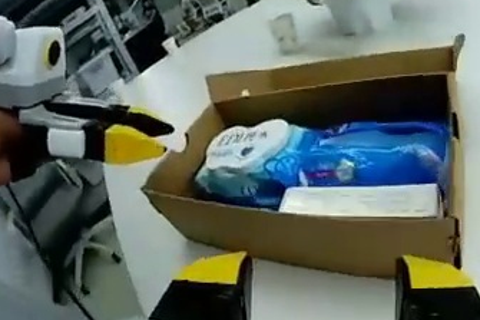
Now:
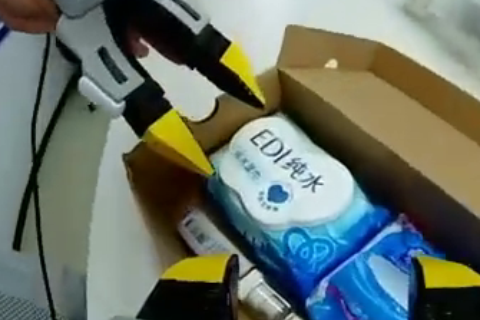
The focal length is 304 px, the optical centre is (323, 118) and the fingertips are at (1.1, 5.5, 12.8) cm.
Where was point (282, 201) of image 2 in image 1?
[251, 151]
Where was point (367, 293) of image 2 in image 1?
[326, 153]
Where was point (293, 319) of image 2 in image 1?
[290, 190]
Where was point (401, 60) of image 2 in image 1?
[289, 69]
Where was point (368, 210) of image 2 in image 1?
[305, 130]
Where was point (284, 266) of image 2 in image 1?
[273, 185]
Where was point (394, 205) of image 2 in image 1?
[322, 125]
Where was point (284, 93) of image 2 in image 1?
[224, 117]
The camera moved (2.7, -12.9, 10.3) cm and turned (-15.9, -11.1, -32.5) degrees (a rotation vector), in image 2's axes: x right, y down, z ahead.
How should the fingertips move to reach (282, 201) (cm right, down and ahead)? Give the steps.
In image 1: (251, 151)
Lens distortion: small
Without the rotation = (251, 151) rotated by (15.9, 11.1, 32.5) degrees = (325, 43)
Parallax in y = 43 - 201 = -158 px
Pixels from centre = 43 - 118 = -75 px
Depth = (focal length * move down - pixels from centre * move ahead) / parallax = (304 * (-12.9) - (-75) * 10.3) / (-158) = (-3921.6 - (-772.5)) / (-158) = -3149.1 / (-158) = 19.9 cm
Right of the camera ≈ -2.7 cm
Down from the camera ≈ 5.6 cm
From the fingertips = (right, down, depth) - fingertips = (-2.7, 5.6, 19.9) - (1.1, 5.5, 12.8) = (-3.8, 0.1, 7.1) cm
Between the fingers? no
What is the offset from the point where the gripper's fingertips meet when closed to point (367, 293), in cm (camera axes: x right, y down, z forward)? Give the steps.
In image 1: (326, 153)
Lens distortion: too large to triangulate
Depth by eye ≈ 15.4 cm
Right of the camera ≈ 2.6 cm
Down from the camera ≈ 10.1 cm
From the fingertips = (right, down, depth) - fingertips = (2.6, 10.1, 15.4) - (1.1, 5.5, 12.8) = (1.5, 4.6, 2.6) cm
Between the fingers? no
